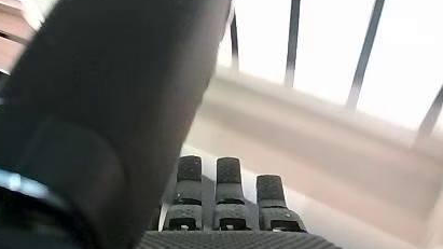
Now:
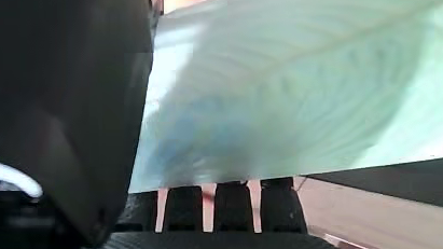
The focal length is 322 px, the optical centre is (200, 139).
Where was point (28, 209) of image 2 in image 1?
on the gripper
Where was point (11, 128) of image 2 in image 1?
on the gripper
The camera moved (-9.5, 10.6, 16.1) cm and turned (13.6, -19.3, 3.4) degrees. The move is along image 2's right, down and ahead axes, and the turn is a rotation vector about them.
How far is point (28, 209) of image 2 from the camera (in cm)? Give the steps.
Match in image 1: it moves with the camera, so can't triangulate
Depth ≈ 5.1 cm
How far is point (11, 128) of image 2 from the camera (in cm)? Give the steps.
Match in image 1: it moves with the camera, so can't triangulate
Depth ≈ 4.7 cm
